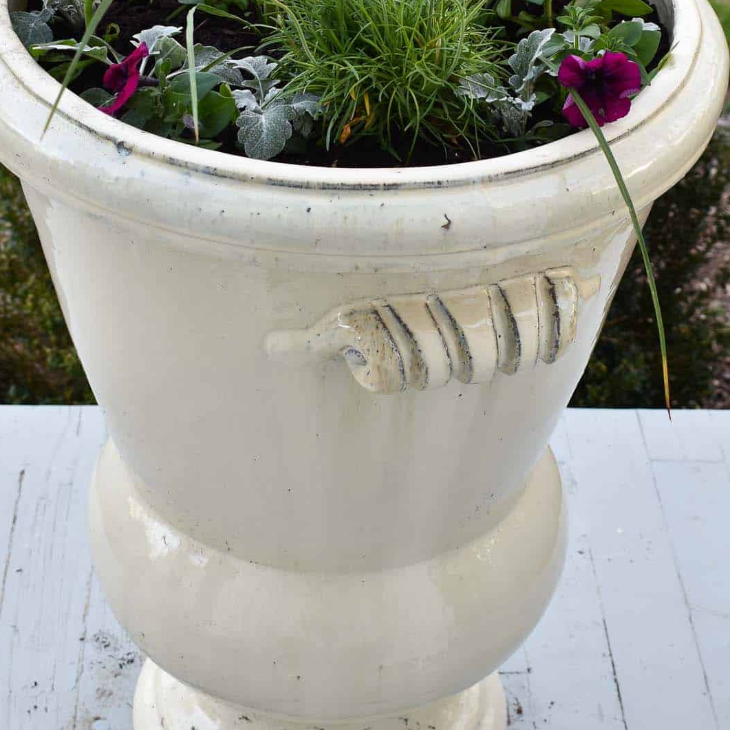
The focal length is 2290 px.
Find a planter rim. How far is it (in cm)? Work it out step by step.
Position in the image: (351, 178)
Edges: (44, 109), (672, 99)
Size in pixels = √((672 − 44)² + (109 − 99)²) = 628 px
Real size ≈ 41.7 cm
Distance from the camera = focal length × real size ÷ size in pixels = 2290 × 41.7 ÷ 628 = 152.1 cm
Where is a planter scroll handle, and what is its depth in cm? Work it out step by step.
Position in the image: (446, 332)
Edges: (272, 355), (598, 285)
Size in pixels = √((598 − 272)² + (355 − 285)²) = 333 px
Real size ≈ 21.7 cm
Distance from the camera = focal length × real size ÷ size in pixels = 2290 × 21.7 ÷ 333 = 149.2 cm
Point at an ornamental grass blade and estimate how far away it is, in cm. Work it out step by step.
Position in the image: (636, 233)
Edges: (570, 87), (669, 411)
Size in pixels = √((669 − 570)² + (411 − 87)²) = 339 px
Real size ≈ 22.0 cm
Distance from the camera = focal length × real size ÷ size in pixels = 2290 × 22.0 ÷ 339 = 148.6 cm
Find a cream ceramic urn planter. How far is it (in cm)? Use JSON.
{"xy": [327, 424], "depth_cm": 156.0}
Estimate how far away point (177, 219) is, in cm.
146.9
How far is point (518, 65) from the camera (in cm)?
162.8
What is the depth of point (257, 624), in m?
1.723
